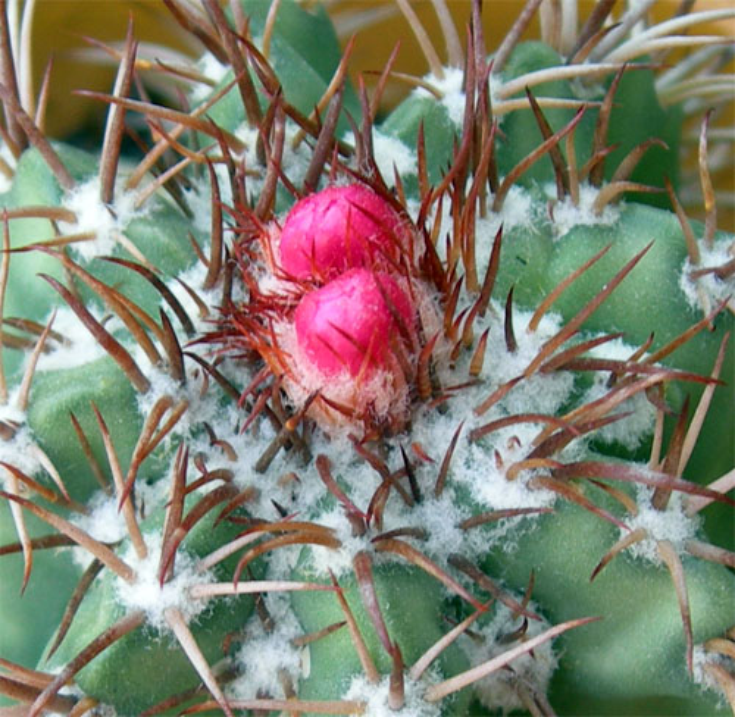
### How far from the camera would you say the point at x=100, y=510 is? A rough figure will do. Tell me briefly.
0.17 meters.

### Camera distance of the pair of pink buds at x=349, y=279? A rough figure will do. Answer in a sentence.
I'd say 0.14 meters.

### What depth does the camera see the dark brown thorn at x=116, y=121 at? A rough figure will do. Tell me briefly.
Somewhere near 0.17 meters.

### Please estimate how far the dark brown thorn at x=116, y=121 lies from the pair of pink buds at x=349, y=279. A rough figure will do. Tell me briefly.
Estimated: 0.04 meters.

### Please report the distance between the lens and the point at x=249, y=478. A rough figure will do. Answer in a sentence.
I'd say 0.16 meters.

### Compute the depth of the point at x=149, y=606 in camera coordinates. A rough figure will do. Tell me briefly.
0.15 meters.

